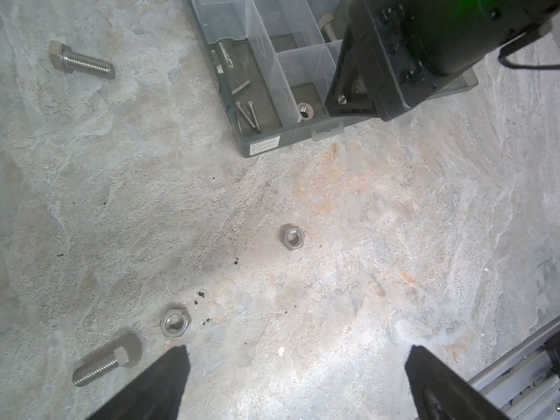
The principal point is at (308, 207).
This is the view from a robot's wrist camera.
Operator: Tell me the x, y, z offset in inches from the gripper's fingertips to the silver nut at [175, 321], along camera axes x forward, y left, z up.
Robot: (5.6, 4.9, -1.7)
Operator: How far is the screw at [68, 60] from the fingertips along the camera's axes (x forward, y left, z up)? Express x, y, z in inches as the signed offset from the fingertips to it.
Robot: (6.2, 9.7, 8.4)
